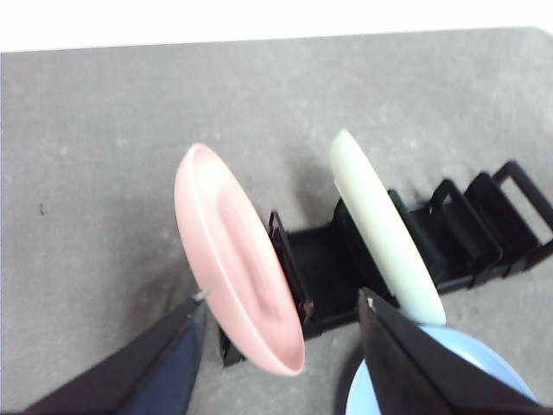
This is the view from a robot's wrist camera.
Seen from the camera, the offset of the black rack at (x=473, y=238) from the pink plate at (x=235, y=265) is 26.6 cm right, 1.9 cm up and 9.2 cm forward.
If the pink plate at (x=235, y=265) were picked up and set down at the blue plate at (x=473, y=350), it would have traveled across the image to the right.
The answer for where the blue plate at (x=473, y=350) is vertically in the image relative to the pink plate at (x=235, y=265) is down.
